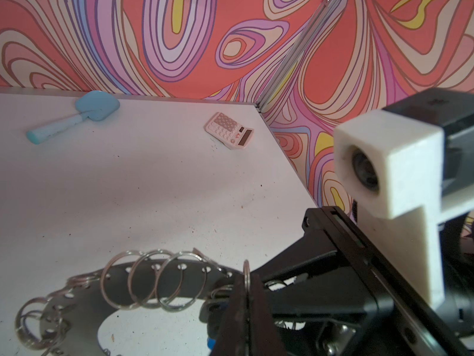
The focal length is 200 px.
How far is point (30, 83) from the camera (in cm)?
44.7
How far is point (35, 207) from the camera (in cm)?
33.9
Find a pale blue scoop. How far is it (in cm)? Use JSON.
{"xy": [97, 104], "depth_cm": 48.1}
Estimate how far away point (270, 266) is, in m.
0.114
